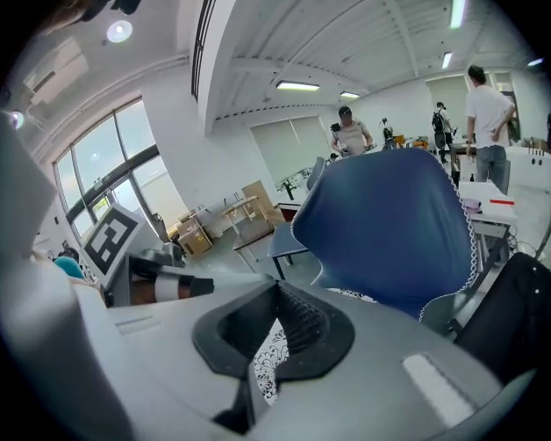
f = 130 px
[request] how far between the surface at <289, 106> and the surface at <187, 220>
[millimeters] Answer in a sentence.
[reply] The Euclidean distance from the surface at <289, 106> to the surface at <187, 220> measures 4515 mm.
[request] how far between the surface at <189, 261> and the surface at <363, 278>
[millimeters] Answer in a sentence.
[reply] The Euclidean distance from the surface at <189, 261> to the surface at <363, 278> measures 2879 mm.
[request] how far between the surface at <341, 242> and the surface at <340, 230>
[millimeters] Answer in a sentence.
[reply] The Euclidean distance from the surface at <341, 242> to the surface at <340, 230> measures 34 mm.
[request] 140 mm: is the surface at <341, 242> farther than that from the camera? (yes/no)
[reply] Yes.
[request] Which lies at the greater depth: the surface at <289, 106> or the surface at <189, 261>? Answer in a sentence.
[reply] Looking at the surface at <289, 106> and the surface at <189, 261>, the one further back is the surface at <289, 106>.
